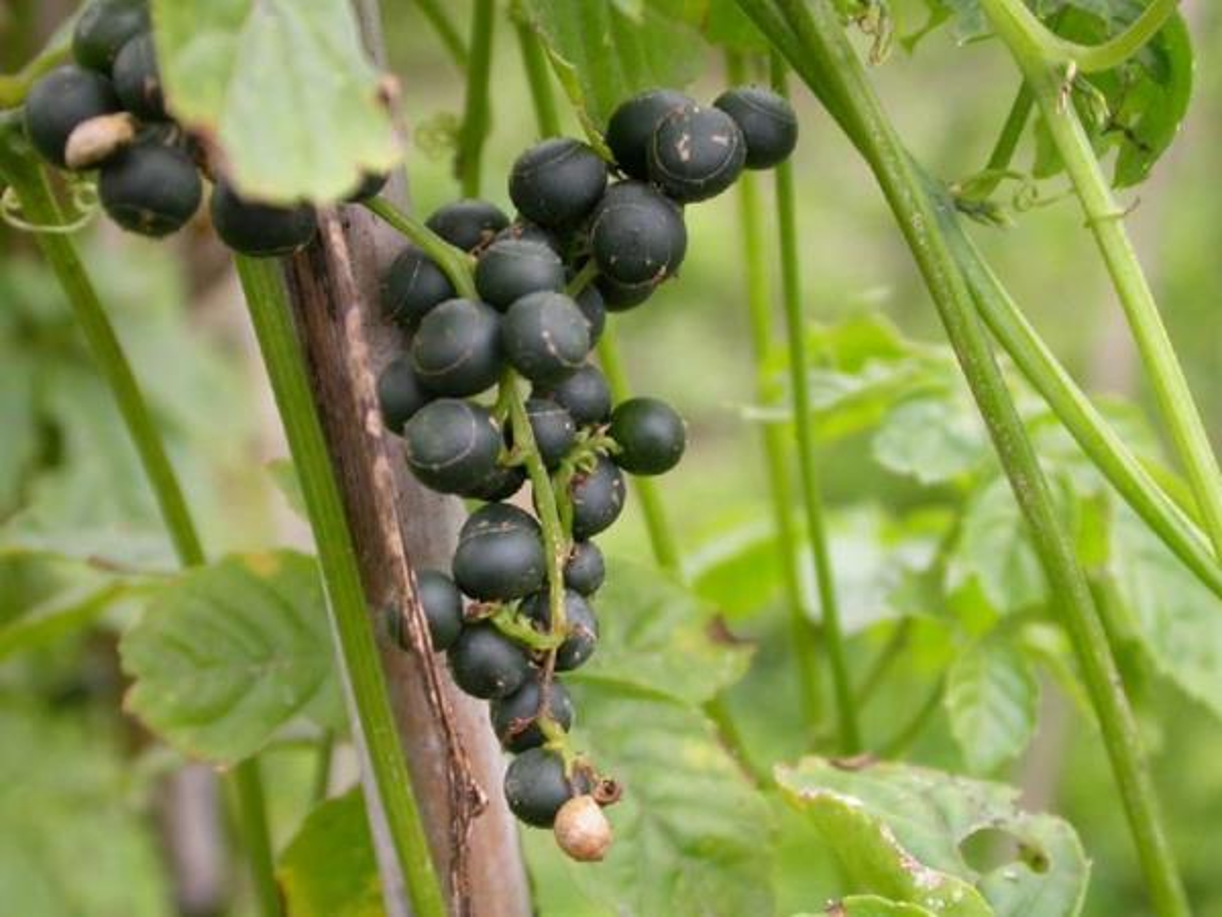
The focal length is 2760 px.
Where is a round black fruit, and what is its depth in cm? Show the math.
Pixel: (259, 225)
Edge pixels: (212, 212), (312, 237)
Apparent span = √((312 − 212)² + (237 − 212)²) = 103 px
Physical span ≈ 1.3 cm
Depth = focal length × physical span ÷ apparent span = 2760 × 1.3 ÷ 103 = 34.8 cm
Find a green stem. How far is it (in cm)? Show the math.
Pixel: (809, 445)
Edge pixels: (772, 60), (846, 750)
Apparent span = √((846 − 772)² + (750 − 60)²) = 694 px
Physical span ≈ 13.2 cm
Depth = focal length × physical span ÷ apparent span = 2760 × 13.2 ÷ 694 = 52.5 cm
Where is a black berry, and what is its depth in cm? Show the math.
Pixel: (451, 445)
Edge pixels: (406, 443), (500, 447)
Apparent span = √((500 − 406)² + (447 − 443)²) = 94 px
Physical span ≈ 1.3 cm
Depth = focal length × physical span ÷ apparent span = 2760 × 1.3 ÷ 94 = 38.2 cm
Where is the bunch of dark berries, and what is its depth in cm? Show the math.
Pixel: (563, 412)
Edge pixels: (514, 810), (630, 100)
Apparent span = √((630 − 514)² + (810 − 100)²) = 719 px
Physical span ≈ 9.9 cm
Depth = focal length × physical span ÷ apparent span = 2760 × 9.9 ÷ 719 = 38.0 cm
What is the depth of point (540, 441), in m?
0.382
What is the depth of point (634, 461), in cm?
39.5
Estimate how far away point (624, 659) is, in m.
0.486
